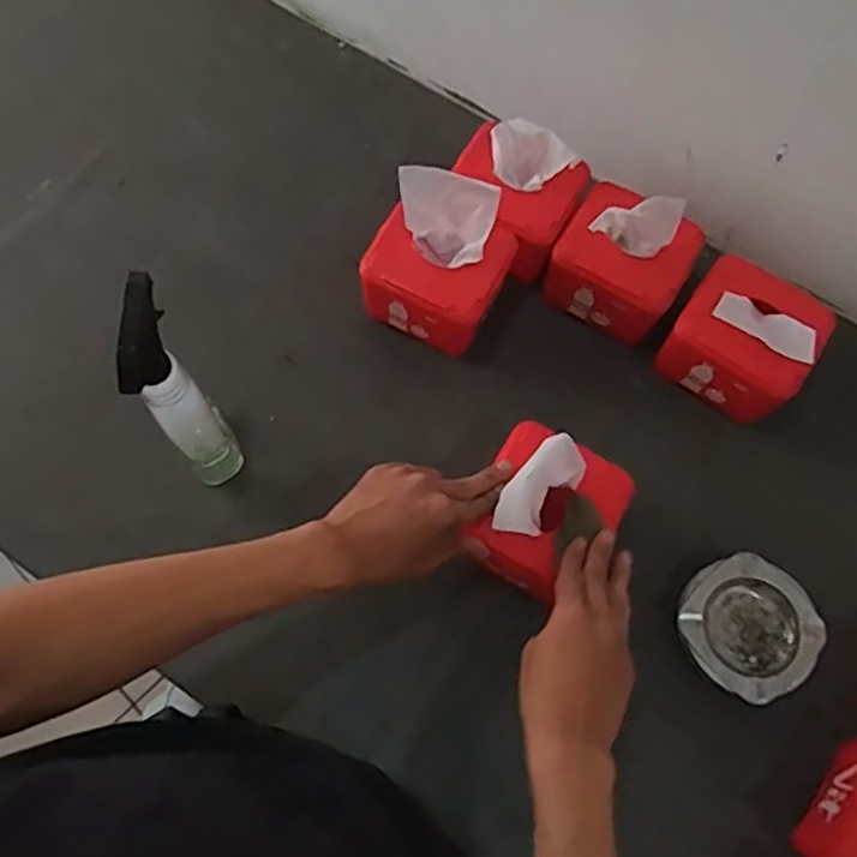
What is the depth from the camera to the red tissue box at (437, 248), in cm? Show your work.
Opposite edges: (479, 181), (414, 338)
Physical span parallel to the image plane ~ 17.0 cm
Apparent span = sqrt((479 - 414)**2 + (338 - 181)**2) = 170 px
Focal length ~ 720 px
Depth = focal length * physical span / apparent span = 720 * 17.0 / 170 = 72.0 cm
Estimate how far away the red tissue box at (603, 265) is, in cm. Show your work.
Opposite edges: (639, 194), (574, 317)
Physical span parallel to the image plane ~ 14.0 cm
Apparent span = sqrt((639 - 574)**2 + (317 - 194)**2) = 139 px
Depth = focal length * physical span / apparent span = 720 * 14.0 / 139 = 72.5 cm
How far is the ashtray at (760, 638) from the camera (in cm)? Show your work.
Opposite edges: (696, 573), (805, 681)
Physical span parallel to the image plane ~ 13.9 cm
Apparent span = sqrt((805 - 696)**2 + (681 - 573)**2) = 153 px
Depth = focal length * physical span / apparent span = 720 * 13.9 / 153 = 65.4 cm
